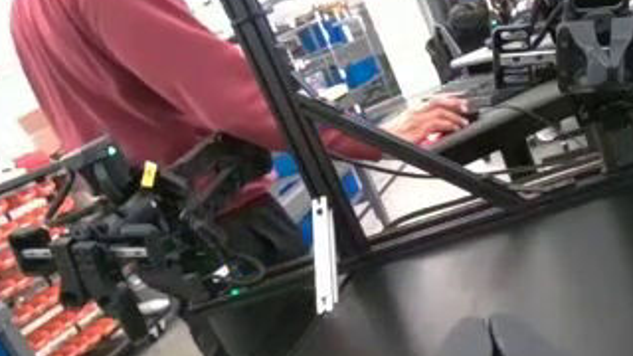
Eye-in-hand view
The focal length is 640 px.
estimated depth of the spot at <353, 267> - 841mm
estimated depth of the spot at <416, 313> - 615mm
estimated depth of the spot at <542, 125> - 1140mm
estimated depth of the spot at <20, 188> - 3883mm
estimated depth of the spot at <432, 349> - 525mm
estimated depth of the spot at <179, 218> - 912mm
